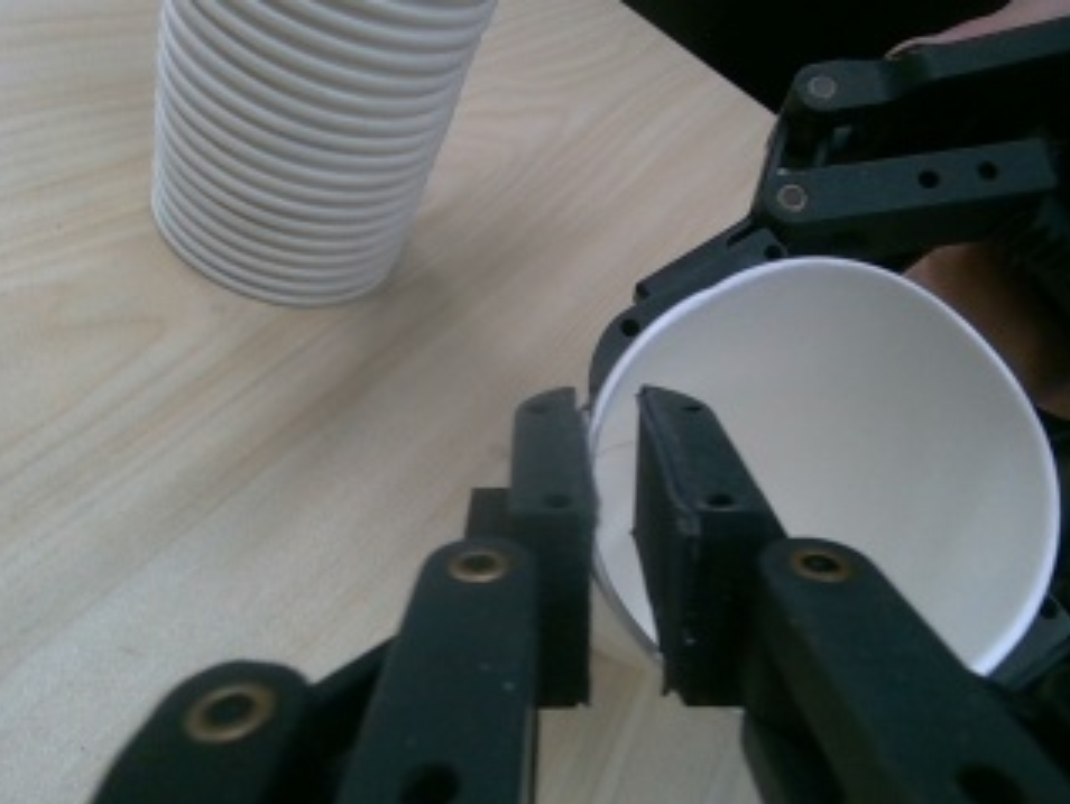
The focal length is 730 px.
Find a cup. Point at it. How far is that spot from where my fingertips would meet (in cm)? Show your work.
Where the fingertips would meet: pixel (601, 452), depth: about 11.4 cm
Cup: pixel (307, 89), depth: about 16.1 cm
Forward = object depth - fingertip depth = 16.1 - 11.4 = 4.7 cm
Right of the fingertips: about -6.1 cm
Down from the fingertips: about -7.7 cm
Total distance = sqrt(forward^2 + right^2 + down^2) = sqrt(4.7^2 + (-6.1)^2 + (-7.7)^2) = 10.9 cm
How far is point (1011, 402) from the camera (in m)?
0.10
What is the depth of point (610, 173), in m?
0.34
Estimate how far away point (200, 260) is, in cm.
19.7
